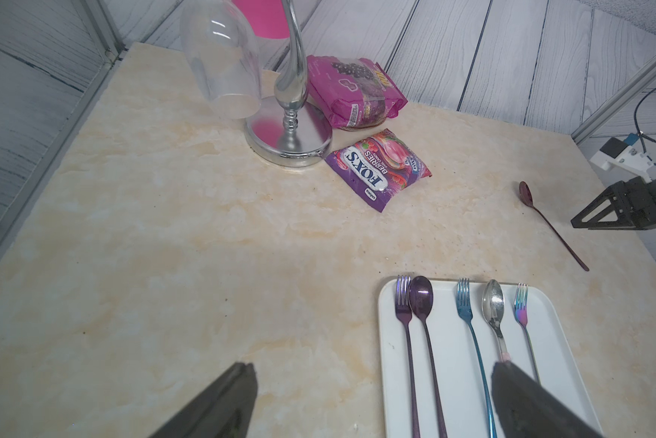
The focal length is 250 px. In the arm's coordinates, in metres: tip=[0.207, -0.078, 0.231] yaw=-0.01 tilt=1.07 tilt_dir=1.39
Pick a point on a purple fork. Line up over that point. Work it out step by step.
Purple fork: at (403, 312)
Where the gripper would land: (304, 383)
Offset right in the picture: about 0.119 m
Offset up in the picture: about 0.075 m
Picture right, in the arm's axes = (cos(yaw), sin(yaw)) = (cos(-0.01), sin(-0.01)) = (1.000, -0.010)
Picture up, in the arm's axes = (-sin(yaw), cos(yaw)) = (0.010, 1.000)
Move = offset right * picture right + offset up * picture up = 0.119 * (1.000, -0.010) + 0.075 * (0.010, 1.000) = (0.120, 0.074) m
Target = tip + move = (0.207, -0.078) + (0.120, 0.074) = (0.327, -0.004) m
Length of the move = sqrt(0.120^2 + 0.074^2) = 0.141 m
Lined up to begin with (within 0.02 m)? 0.141 >= 0.02, so no
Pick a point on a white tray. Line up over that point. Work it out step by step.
White tray: at (453, 345)
Where the gripper would land: (304, 383)
Offset right in the picture: about 0.192 m
Offset up in the picture: about 0.042 m
Picture right, in the arm's axes = (cos(yaw), sin(yaw)) = (cos(-0.01), sin(-0.01)) = (1.000, -0.010)
Picture up, in the arm's axes = (-sin(yaw), cos(yaw)) = (0.010, 1.000)
Move = offset right * picture right + offset up * picture up = 0.192 * (1.000, -0.010) + 0.042 * (0.010, 1.000) = (0.192, 0.040) m
Target = tip + move = (0.207, -0.078) + (0.192, 0.040) = (0.399, -0.038) m
Length of the move = sqrt(0.192^2 + 0.040^2) = 0.196 m
Lined up to begin with (within 0.02 m)? 0.196 >= 0.02, so no
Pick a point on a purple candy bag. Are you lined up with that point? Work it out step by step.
Purple candy bag: at (358, 97)
Where the gripper would land: (304, 383)
Offset right in the picture: about 0.038 m
Offset up in the picture: about 0.384 m
Picture right, in the arm's axes = (cos(yaw), sin(yaw)) = (cos(-0.01), sin(-0.01)) = (1.000, -0.010)
Picture up, in the arm's axes = (-sin(yaw), cos(yaw)) = (0.010, 1.000)
Move = offset right * picture right + offset up * picture up = 0.038 * (1.000, -0.010) + 0.384 * (0.010, 1.000) = (0.042, 0.384) m
Target = tip + move = (0.207, -0.078) + (0.042, 0.384) = (0.249, 0.306) m
Length of the move = sqrt(0.042^2 + 0.384^2) = 0.386 m
Lined up (within 0.02 m)? 0.386 >= 0.02, so no
